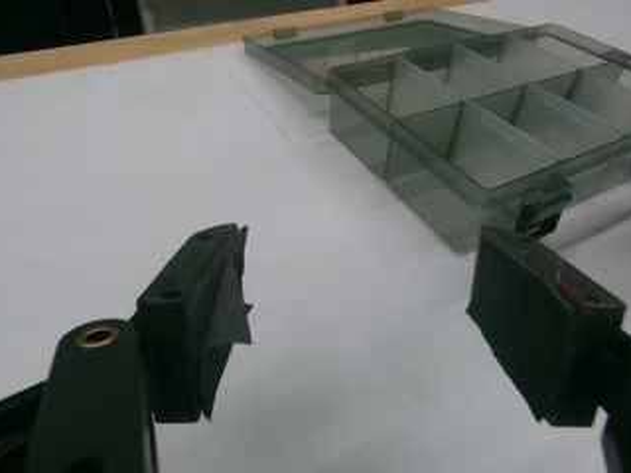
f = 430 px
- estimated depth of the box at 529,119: 9.8 in
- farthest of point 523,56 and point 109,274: Point 523,56
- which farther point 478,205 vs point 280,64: Point 280,64
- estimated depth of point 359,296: 7.2 in
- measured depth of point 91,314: 6.8 in
